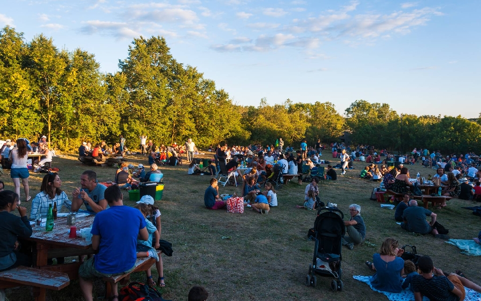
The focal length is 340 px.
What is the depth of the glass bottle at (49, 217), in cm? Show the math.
Edges: (51, 203), (48, 231)
True span ≈ 33.6 cm
Span in pixels = √((51 − 48)² + (231 − 203)²) = 28 px
Depth = focal length × true span / span in pixels = 340 × 33.6 / 28 = 408.0 cm
